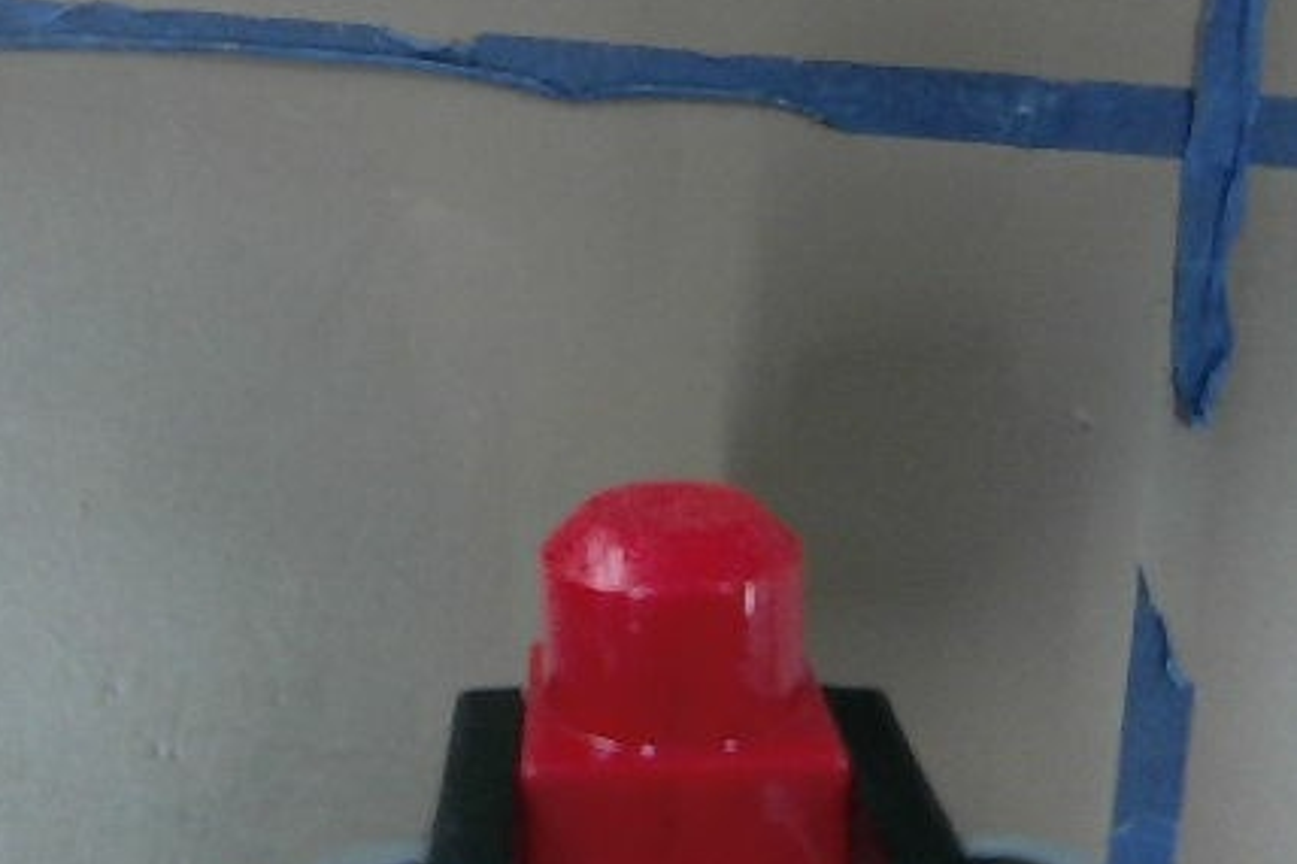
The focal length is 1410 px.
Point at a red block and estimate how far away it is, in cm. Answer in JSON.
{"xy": [686, 768], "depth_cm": 12.9}
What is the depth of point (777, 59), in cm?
19.9
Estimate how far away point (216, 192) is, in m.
0.200
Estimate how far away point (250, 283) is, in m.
0.201
